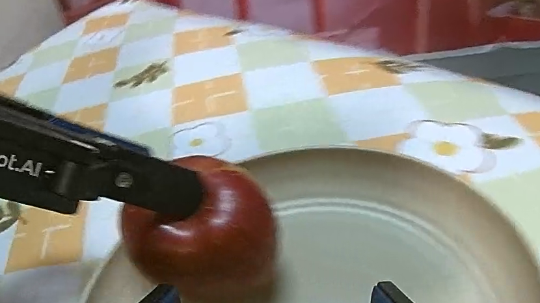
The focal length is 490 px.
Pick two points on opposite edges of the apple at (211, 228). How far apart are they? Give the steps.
True size ~ 6.5 cm
Edge pixels: (120, 228), (277, 228)
Apparent size = 277 - 120 = 157 px
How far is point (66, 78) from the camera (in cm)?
43.2
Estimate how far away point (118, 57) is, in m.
0.445
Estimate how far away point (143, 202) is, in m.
0.167
